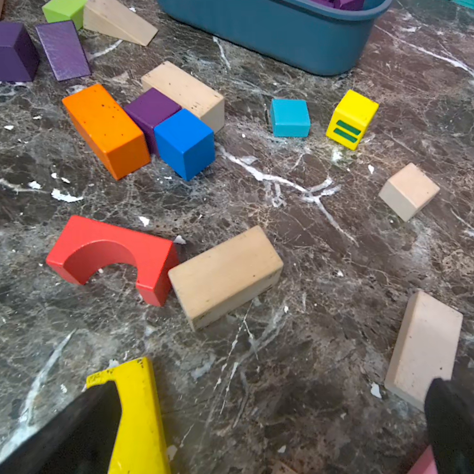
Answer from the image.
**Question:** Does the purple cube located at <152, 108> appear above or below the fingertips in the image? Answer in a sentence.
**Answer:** In the image, the purple cube located at <152, 108> is above the fingertips.

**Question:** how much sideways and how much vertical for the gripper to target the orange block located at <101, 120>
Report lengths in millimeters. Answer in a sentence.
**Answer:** Shift 117 mm left and 46 mm up.

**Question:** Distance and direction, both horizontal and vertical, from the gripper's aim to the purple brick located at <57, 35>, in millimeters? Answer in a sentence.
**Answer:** That's 178 mm left and 97 mm up.

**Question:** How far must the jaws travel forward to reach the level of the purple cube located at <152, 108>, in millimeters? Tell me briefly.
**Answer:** Roughly 180 mm.

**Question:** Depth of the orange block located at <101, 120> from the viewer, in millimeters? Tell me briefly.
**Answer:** 223 mm, roughly.

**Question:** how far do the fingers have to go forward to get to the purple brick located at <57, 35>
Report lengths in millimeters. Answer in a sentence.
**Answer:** The purple brick located at <57, 35> is 240 mm ahead.

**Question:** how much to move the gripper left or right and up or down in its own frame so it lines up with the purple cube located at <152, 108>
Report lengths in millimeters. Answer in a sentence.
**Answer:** The alignment correction needed for the purple cube located at <152, 108> in the gripper's own frame is 86 mm left and 51 mm up.

